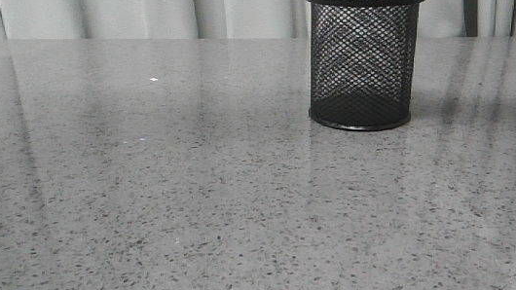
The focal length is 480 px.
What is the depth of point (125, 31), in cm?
70.7
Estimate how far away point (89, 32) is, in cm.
70.6
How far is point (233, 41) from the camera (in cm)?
67.7
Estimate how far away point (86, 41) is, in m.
0.685
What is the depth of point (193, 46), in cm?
68.2
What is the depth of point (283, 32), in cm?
68.0
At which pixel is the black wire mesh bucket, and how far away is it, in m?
(363, 40), 0.332 m
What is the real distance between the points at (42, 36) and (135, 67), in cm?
13.1
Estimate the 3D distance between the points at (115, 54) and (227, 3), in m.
0.195
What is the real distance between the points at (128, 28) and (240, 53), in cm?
17.6
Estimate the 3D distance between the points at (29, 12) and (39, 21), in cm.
1.7
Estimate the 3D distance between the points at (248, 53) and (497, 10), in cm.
35.7
